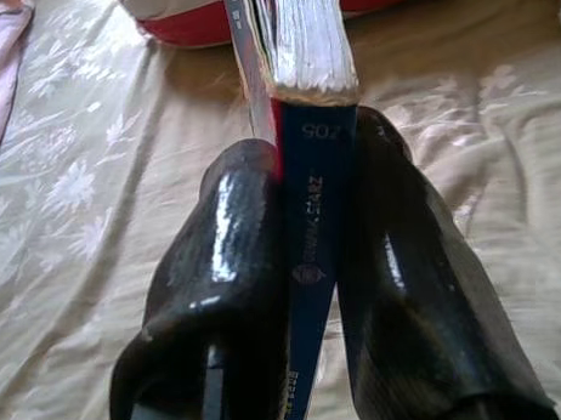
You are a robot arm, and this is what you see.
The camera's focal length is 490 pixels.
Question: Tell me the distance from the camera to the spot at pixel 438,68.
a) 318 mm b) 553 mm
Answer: b

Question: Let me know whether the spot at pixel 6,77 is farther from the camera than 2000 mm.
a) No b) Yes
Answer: a

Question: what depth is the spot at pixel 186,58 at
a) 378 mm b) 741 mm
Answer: b

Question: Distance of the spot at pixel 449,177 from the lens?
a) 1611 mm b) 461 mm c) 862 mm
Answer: b

